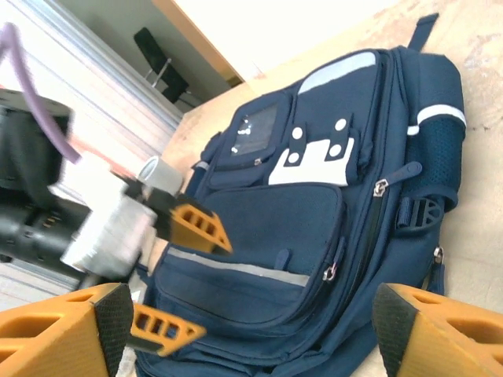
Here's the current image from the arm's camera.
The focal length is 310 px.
[request] Quick one, camera's view: which side of the dark plastic buckle near <418, 215> is farther from the gripper, right or left?
[reply] Right
[request] When the dark plastic buckle near <418, 215> is dragged toward the photo's centre, which side of it trails, left or right?
[reply] Right
